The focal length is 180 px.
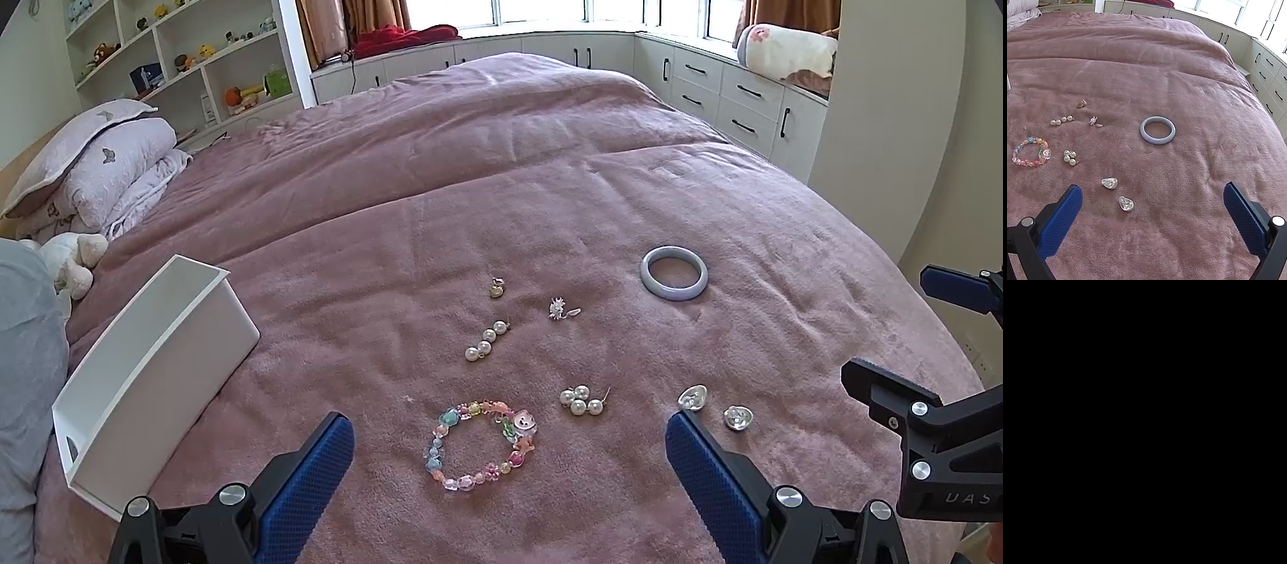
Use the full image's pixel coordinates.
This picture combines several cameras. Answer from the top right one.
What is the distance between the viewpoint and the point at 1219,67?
62.9 cm

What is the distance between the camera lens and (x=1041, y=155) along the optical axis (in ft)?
0.899

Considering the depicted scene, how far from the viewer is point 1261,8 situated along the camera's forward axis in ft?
5.378

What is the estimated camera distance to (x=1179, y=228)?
0.766 feet

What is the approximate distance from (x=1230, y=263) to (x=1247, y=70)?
2087 millimetres

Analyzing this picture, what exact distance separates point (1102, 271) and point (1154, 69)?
1.769 ft

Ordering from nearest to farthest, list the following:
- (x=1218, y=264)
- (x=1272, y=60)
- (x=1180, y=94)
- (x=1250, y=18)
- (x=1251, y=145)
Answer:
(x=1218, y=264) < (x=1251, y=145) < (x=1180, y=94) < (x=1272, y=60) < (x=1250, y=18)

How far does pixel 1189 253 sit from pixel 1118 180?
16.0cm

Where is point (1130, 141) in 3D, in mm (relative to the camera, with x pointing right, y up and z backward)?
(-31, -4, -330)

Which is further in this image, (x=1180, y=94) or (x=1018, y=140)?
(x=1180, y=94)

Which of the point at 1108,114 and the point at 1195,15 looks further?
the point at 1195,15

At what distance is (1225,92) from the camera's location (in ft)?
1.680

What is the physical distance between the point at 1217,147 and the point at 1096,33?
0.673 metres

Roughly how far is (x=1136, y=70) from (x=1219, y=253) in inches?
20.32

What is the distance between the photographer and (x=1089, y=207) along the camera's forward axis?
238 millimetres

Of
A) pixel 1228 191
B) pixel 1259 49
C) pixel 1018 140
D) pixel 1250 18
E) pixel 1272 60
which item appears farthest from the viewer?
pixel 1250 18

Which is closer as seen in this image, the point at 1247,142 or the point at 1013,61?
the point at 1247,142

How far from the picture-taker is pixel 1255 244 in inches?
2.40

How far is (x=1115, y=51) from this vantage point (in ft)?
1.848

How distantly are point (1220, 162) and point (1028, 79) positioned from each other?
0.566 m

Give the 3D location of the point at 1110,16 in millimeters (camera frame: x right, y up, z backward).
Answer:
(-289, 932, -1055)

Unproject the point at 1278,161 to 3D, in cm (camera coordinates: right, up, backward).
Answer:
(32.9, -5.7, -34.4)

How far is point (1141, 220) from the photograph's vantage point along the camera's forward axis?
0.786 feet
